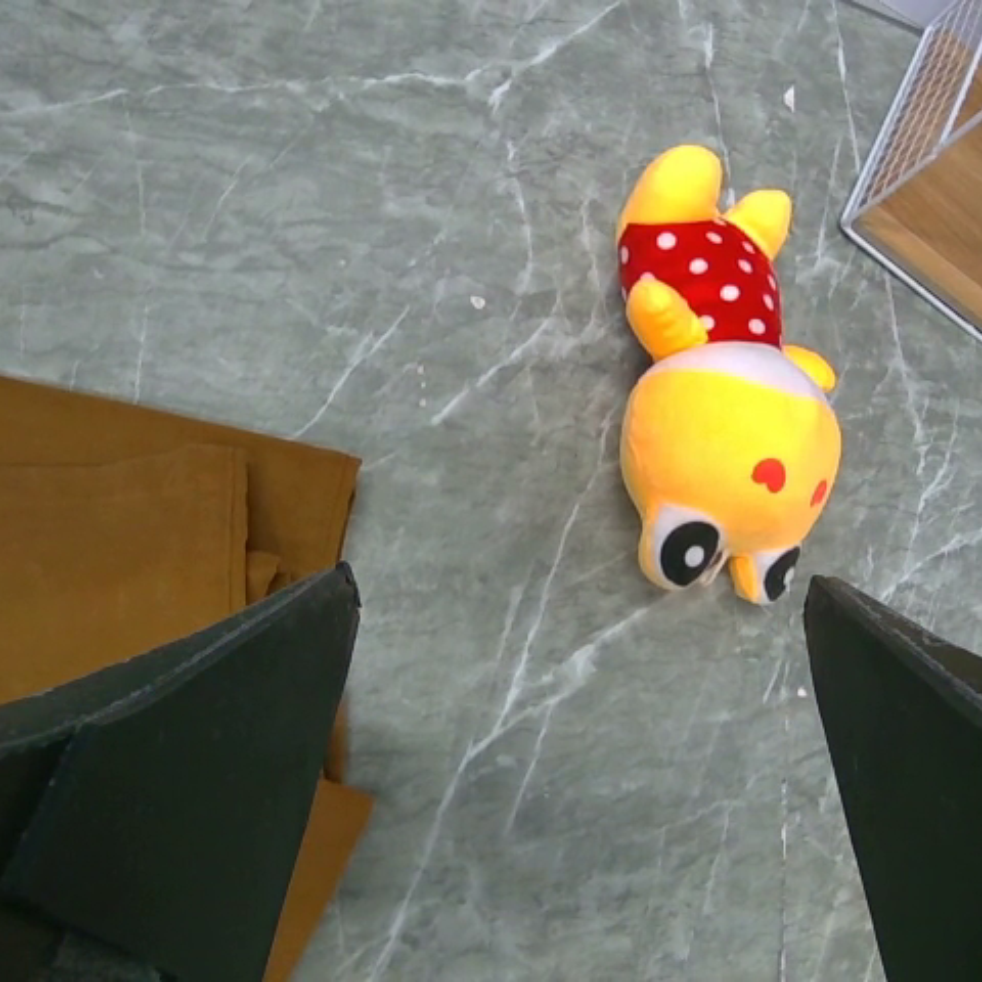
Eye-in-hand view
Q: Tell me whether the jaws would still fall short of the yellow stuffed toy once pushed 0.3 meters along their axis. Reply YES or NO.
A: NO
Q: sideways offset the yellow stuffed toy vs gripper
[metres] Positive means right.
A: 0.052
